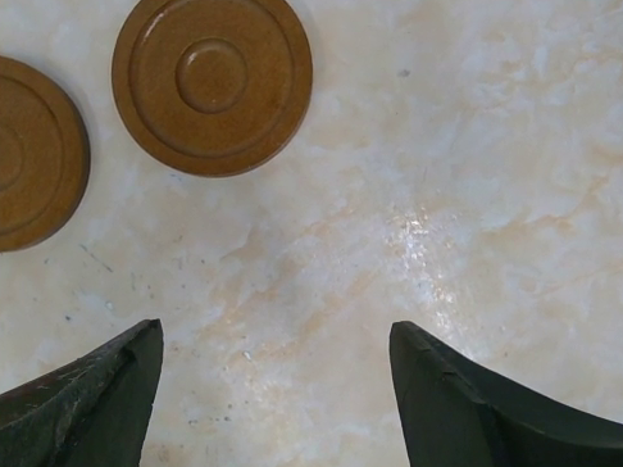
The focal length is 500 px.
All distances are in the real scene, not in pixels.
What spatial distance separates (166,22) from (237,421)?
22.5cm

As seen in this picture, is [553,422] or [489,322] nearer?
[553,422]

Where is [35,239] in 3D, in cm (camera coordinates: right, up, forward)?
(-15.4, -0.3, 27.2)

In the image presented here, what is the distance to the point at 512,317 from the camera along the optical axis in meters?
0.28

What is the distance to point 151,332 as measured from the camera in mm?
134

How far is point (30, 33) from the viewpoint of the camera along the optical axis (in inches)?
11.08

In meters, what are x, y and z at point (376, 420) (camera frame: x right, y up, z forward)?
(0.037, -0.106, 0.282)

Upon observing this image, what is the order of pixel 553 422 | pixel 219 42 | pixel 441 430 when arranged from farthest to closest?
1. pixel 219 42
2. pixel 441 430
3. pixel 553 422

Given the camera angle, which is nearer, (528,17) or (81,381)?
(81,381)

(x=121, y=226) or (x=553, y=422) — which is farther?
(x=121, y=226)

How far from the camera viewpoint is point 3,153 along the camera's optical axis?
275 millimetres

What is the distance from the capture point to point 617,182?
0.929ft

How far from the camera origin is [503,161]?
0.28 metres

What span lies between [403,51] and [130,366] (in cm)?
23.2

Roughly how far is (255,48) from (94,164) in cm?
11.1

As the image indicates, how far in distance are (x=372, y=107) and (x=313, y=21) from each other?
0.06 metres

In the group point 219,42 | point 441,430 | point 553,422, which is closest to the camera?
point 553,422

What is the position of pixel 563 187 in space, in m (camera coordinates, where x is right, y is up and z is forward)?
(0.138, 0.025, 0.283)

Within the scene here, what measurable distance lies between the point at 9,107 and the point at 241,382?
0.659ft

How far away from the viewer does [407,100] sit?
28.3 cm

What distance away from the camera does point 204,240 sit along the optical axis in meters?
0.28

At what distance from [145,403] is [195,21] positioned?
8.49 inches

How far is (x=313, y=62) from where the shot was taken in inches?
11.12
